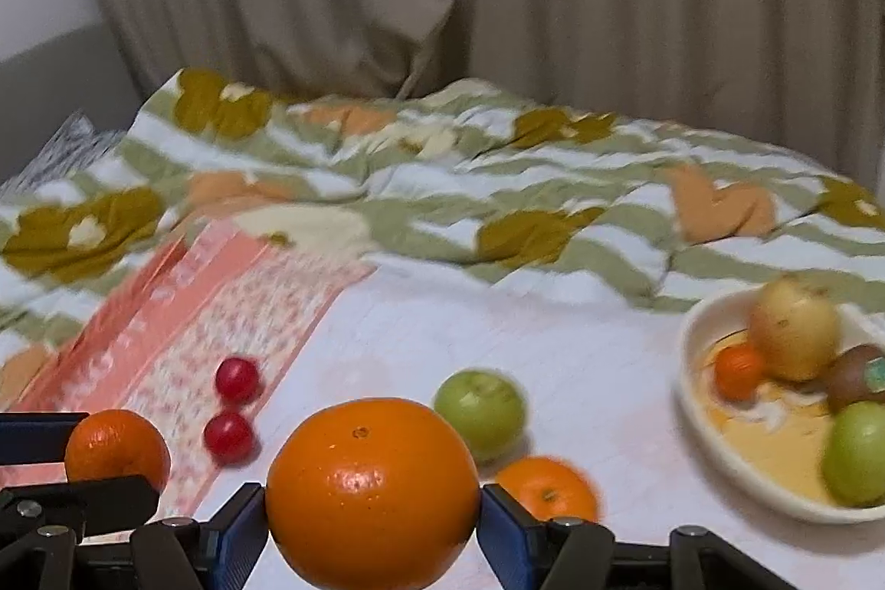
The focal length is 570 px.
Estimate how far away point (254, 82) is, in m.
1.448
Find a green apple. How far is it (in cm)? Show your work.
Location: (481, 404)
Edges: (456, 373), (514, 445)
Size in pixels = √((514 - 456)² + (445 - 373)²) = 92 px
Physical size ≈ 4.9 cm
Distance = focal length × physical size / size in pixels = 570 × 4.9 / 92 = 30.4 cm
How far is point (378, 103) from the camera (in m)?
1.326
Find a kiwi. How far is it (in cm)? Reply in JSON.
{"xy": [847, 373], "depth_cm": 26.0}
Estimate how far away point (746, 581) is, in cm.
6.8
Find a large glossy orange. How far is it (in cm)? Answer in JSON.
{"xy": [375, 483], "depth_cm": 12.0}
